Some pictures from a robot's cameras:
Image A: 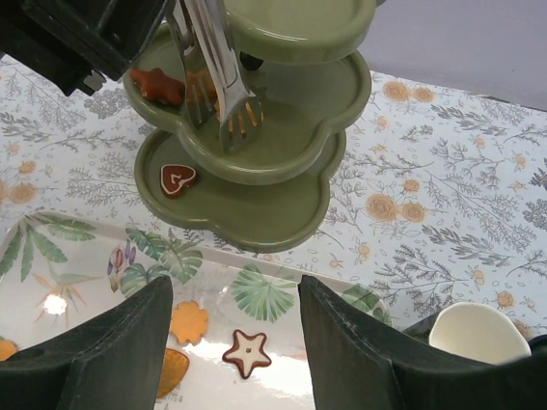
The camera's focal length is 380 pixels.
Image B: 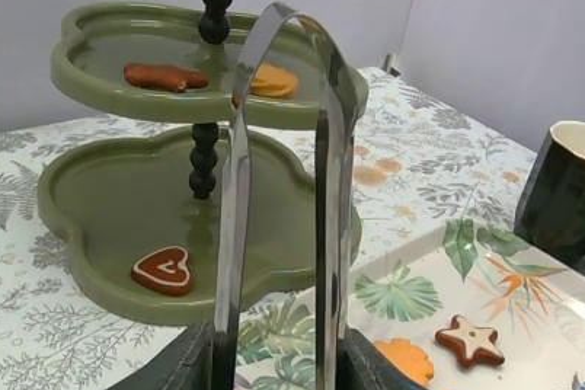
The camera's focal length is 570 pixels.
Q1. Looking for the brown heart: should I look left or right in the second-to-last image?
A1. left

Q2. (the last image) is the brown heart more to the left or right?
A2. left

